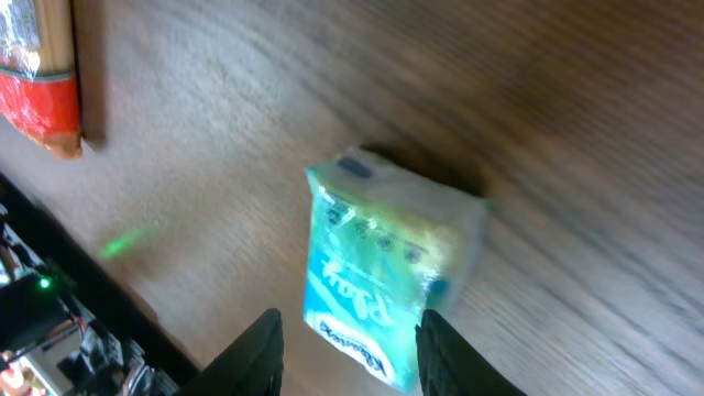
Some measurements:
what's the forward distance to the pasta packet @ 37,70 from the fingertips along the gripper's pointing direction
1: 234 mm
2: 118 mm
2: 118 mm
How far do the fingertips need to slide left or right to match up with the pasta packet @ 37,70?
1: 160 mm left
2: 160 mm right
1: 160 mm left
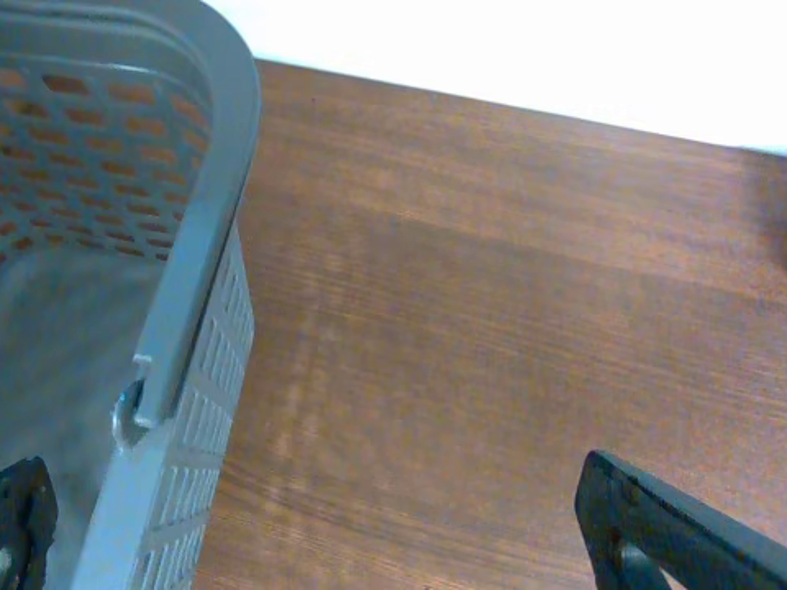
what's the forward distance to the grey perforated basket @ 25,131 from the fingertips along the gripper's pointing direction
1: 258 mm
2: 485 mm
1: 258 mm
How far do the fingertips need to slide left or right to match up with the grey perforated basket @ 25,131?
1: 178 mm right
2: 178 mm left
2: 178 mm left
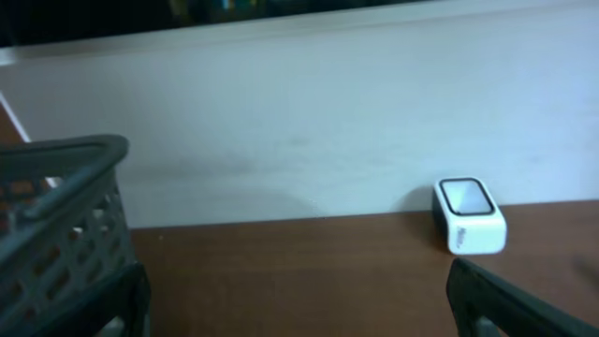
what's the forward distance to the grey basket @ 65,241 from the fingertips along the gripper's pointing direction
1: 108 mm
2: 467 mm
3: 224 mm
4: 52 mm
1: 108 mm
How far do the fingertips need to slide left or right to match up with the grey basket @ 65,241?
1: 176 mm left
2: 176 mm right
1: 176 mm left
